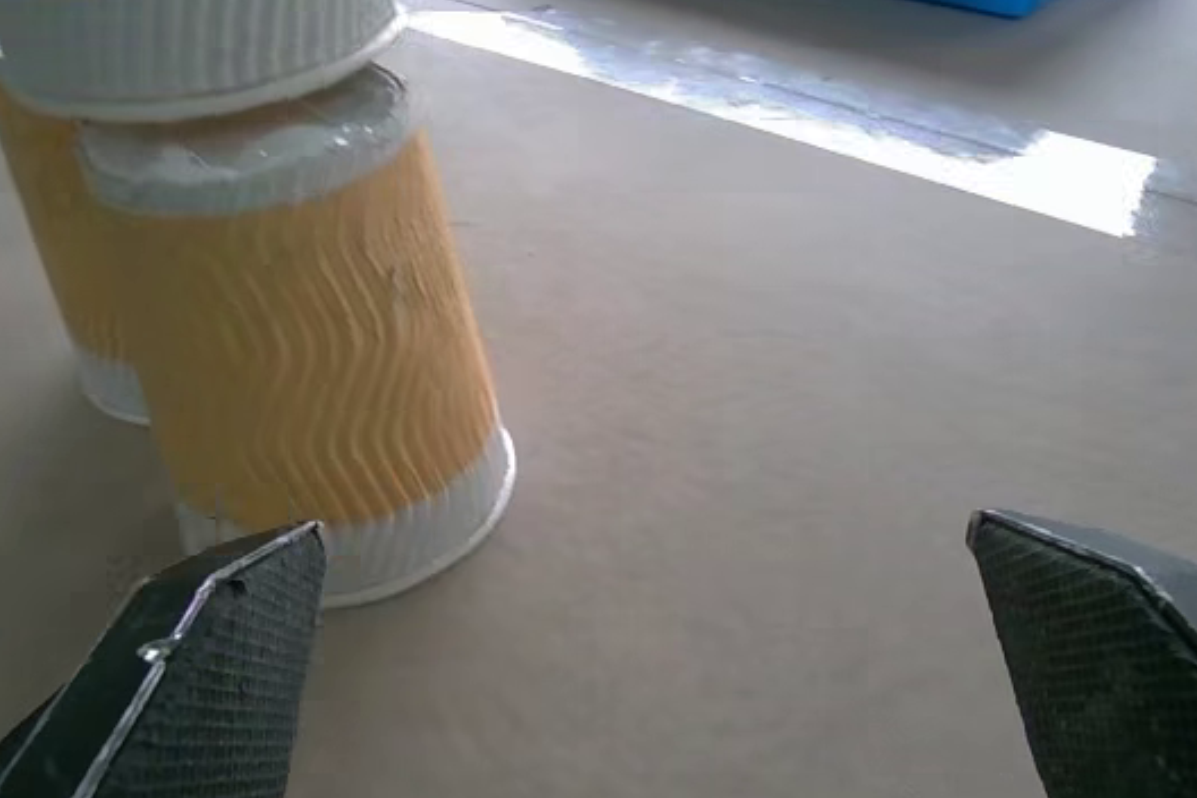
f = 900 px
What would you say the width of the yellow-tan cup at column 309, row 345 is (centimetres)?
5.8
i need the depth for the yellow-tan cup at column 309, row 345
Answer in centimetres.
14.3
